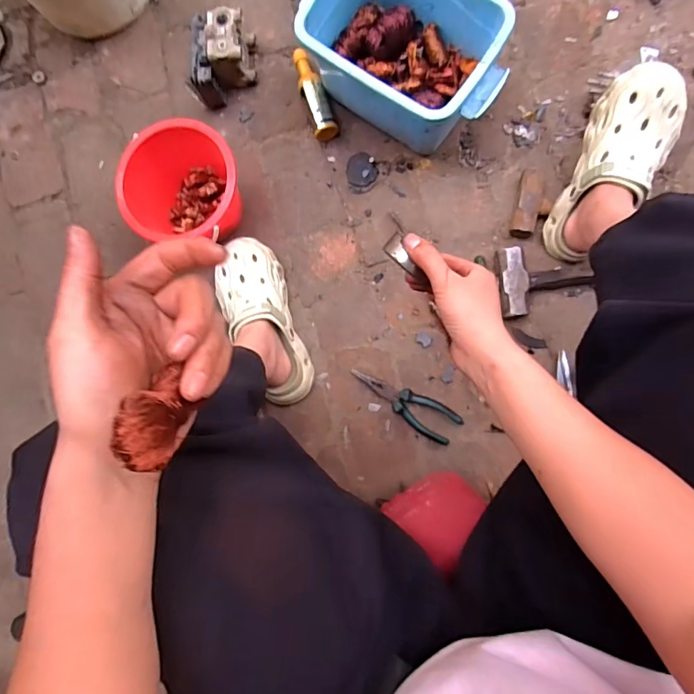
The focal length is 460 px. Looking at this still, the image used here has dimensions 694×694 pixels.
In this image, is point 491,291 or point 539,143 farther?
point 539,143

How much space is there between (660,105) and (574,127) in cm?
16.5

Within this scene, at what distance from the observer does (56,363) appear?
0.731 ft

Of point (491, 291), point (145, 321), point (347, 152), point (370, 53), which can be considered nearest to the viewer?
point (145, 321)

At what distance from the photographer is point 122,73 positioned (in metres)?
0.80

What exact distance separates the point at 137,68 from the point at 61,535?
32.95 inches

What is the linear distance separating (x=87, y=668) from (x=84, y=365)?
0.535 ft

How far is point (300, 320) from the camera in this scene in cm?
77.6

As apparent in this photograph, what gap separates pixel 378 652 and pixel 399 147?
69.4cm

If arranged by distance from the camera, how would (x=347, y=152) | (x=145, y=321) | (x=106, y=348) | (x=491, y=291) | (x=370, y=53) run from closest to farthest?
1. (x=106, y=348)
2. (x=145, y=321)
3. (x=491, y=291)
4. (x=370, y=53)
5. (x=347, y=152)

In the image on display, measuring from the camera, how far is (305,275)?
0.77 metres

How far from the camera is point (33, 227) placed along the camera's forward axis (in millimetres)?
806

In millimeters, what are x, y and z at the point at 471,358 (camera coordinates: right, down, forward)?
(104, 10, 386)

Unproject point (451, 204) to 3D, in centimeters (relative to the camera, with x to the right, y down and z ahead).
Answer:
(16.8, -22.9, 74.2)

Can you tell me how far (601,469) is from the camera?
12.21 inches

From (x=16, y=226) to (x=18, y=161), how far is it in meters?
0.11

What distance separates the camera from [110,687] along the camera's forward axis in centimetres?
25.1

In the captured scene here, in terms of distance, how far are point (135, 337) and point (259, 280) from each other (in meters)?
0.47

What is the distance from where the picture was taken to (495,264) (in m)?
0.72

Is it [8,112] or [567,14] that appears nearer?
[567,14]

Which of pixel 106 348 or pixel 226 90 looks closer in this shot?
pixel 106 348

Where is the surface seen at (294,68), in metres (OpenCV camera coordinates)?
(-0.088, -0.467, 0.773)

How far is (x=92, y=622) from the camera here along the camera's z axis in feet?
0.80
